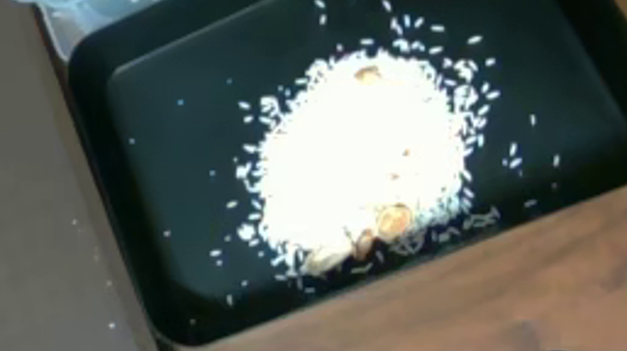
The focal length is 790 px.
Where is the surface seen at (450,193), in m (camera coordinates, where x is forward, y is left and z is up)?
(0.440, -0.067, -0.009)

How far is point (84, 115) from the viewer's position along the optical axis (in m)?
0.452

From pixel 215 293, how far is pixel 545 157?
0.185 metres

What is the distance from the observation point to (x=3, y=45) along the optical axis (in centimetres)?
48.2

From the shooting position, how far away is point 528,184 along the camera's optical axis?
439 mm

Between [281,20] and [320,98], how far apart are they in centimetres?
5.3

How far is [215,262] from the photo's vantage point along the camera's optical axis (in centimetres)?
44.5

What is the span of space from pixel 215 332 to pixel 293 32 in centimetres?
17.6

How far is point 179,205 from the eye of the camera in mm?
453

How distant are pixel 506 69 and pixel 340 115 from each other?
0.089m

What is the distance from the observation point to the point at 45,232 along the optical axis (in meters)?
0.455

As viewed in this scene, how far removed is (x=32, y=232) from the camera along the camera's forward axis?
0.457m

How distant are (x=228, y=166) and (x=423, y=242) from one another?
112 millimetres

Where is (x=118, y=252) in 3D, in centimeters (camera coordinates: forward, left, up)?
(44.8, 11.2, -4.5)

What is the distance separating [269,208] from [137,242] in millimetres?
77

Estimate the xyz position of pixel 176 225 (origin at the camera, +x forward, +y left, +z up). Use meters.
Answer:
(0.451, 0.078, -0.029)

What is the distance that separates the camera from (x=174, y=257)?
448mm

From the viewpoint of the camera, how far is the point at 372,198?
17.44 inches
